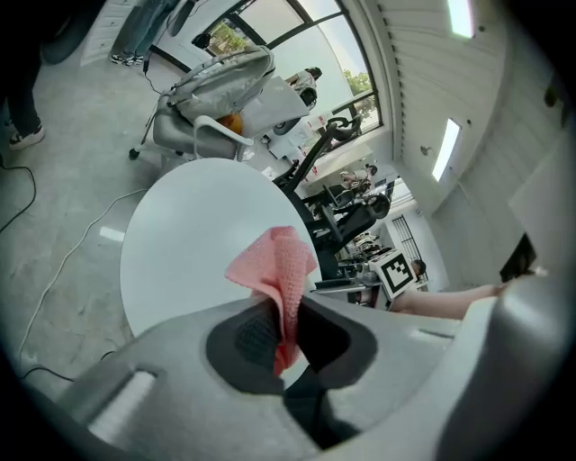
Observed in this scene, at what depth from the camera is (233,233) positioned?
21.6cm

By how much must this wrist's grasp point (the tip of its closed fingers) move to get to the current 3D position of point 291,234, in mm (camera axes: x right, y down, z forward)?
(-5, -48, 6)

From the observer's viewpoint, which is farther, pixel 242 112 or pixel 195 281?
pixel 242 112

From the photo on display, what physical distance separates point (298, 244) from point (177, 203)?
0.17m

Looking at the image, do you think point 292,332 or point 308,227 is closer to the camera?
point 292,332

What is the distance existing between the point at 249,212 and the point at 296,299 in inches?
8.56

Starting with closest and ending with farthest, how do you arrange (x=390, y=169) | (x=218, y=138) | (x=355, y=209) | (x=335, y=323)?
(x=335, y=323), (x=218, y=138), (x=355, y=209), (x=390, y=169)

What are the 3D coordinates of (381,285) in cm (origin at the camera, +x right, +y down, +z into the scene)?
(15.3, 9.5, 18.6)

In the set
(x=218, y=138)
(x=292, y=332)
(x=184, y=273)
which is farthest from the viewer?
(x=218, y=138)

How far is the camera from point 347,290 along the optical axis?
0.20 metres

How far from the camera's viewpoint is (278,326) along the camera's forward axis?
0.09 metres

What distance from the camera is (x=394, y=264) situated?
0.19 meters

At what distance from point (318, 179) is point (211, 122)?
317.9cm

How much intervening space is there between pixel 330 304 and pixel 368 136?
164.06 inches

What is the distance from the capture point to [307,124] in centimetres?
213.0

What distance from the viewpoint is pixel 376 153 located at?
123.41 inches

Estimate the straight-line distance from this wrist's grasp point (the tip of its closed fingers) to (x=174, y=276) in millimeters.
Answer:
133

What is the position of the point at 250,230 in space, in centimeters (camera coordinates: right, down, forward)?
(-7.0, 0.4, 25.3)

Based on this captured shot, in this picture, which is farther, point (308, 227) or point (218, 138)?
point (308, 227)

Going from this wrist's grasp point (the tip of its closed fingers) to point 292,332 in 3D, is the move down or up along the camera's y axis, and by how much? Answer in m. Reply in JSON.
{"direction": "down", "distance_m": 0.028}

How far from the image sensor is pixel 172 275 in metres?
0.12

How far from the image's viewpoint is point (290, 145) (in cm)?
245.1

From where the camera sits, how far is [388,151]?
3.09 meters

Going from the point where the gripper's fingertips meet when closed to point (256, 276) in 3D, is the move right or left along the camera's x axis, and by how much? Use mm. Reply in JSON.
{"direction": "left", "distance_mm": 31}

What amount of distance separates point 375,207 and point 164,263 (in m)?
1.18

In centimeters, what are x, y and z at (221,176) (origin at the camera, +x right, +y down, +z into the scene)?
(-12.4, -9.9, 23.4)

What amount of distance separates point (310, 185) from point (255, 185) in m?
3.26
